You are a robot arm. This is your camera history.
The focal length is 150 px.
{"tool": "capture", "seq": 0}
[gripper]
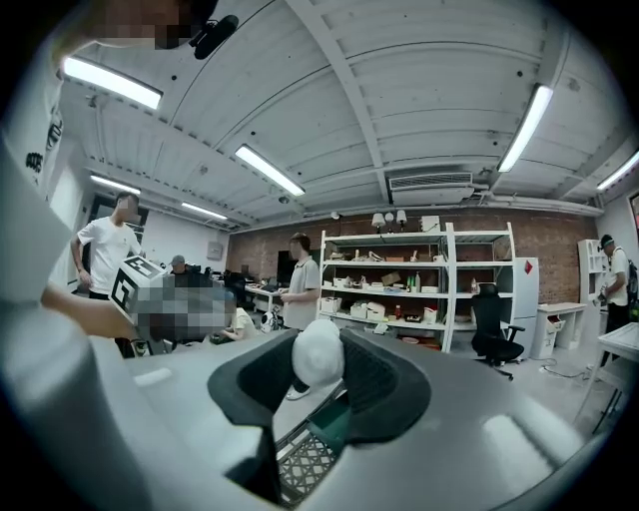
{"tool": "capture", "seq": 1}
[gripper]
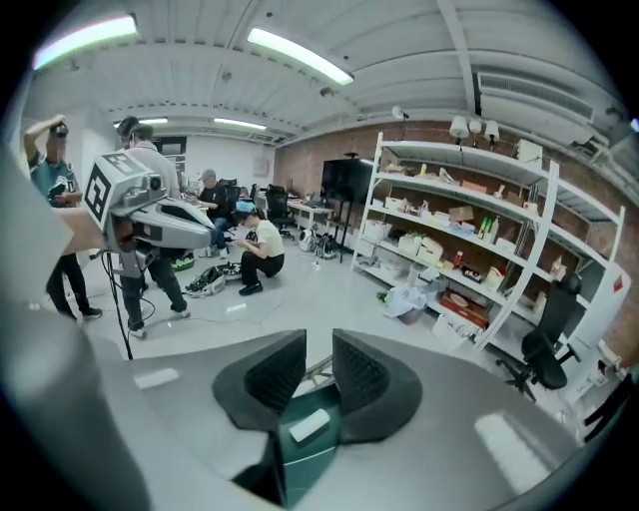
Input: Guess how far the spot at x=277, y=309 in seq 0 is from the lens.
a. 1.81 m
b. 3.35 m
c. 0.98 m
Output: b. 3.35 m
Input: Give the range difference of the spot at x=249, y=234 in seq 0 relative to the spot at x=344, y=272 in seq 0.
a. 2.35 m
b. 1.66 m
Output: b. 1.66 m
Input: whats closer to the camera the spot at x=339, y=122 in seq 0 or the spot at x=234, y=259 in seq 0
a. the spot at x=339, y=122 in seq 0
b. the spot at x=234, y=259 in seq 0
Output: a. the spot at x=339, y=122 in seq 0
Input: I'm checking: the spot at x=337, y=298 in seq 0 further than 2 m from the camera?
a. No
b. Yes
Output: b. Yes
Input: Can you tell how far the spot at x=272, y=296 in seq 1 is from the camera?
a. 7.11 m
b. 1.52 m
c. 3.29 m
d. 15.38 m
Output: b. 1.52 m
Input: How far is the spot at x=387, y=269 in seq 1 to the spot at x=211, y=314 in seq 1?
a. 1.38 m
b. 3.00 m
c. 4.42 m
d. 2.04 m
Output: d. 2.04 m
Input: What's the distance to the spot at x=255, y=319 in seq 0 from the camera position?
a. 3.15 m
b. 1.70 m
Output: a. 3.15 m
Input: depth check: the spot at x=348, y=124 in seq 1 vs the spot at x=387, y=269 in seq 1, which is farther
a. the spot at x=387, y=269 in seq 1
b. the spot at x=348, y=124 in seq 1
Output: b. the spot at x=348, y=124 in seq 1
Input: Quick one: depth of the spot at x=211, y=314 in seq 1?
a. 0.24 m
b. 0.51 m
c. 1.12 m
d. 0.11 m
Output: c. 1.12 m
